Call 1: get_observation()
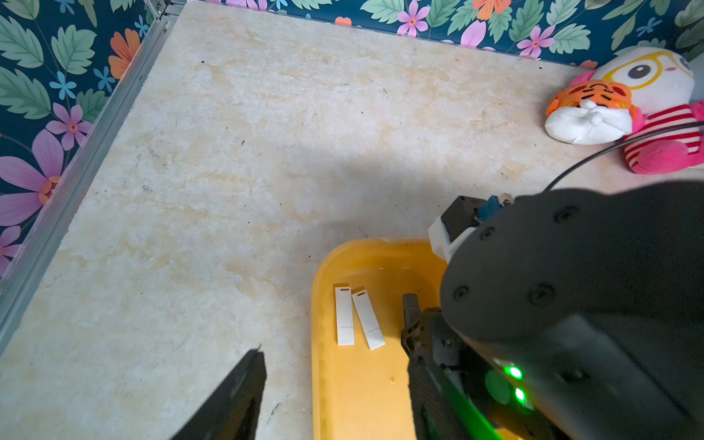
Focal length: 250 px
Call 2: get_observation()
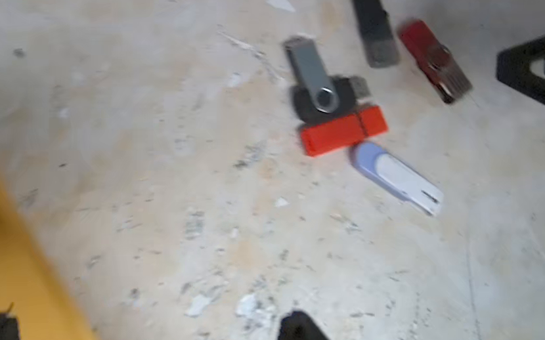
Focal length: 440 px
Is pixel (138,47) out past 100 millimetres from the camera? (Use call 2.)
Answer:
Yes
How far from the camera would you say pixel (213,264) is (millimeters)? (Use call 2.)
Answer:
269 millimetres
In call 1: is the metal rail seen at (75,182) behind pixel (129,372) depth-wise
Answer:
Yes
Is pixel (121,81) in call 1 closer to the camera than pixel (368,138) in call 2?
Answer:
No
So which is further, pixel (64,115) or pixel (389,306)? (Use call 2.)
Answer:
Pixel (389,306)
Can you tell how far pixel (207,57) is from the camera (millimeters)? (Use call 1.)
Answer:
401 millimetres
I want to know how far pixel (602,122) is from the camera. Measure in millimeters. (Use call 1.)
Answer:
343 millimetres
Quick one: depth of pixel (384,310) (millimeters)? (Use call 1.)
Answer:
273 millimetres
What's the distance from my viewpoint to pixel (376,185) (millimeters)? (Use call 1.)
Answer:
337 millimetres
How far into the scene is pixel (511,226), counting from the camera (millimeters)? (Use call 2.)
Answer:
338 millimetres
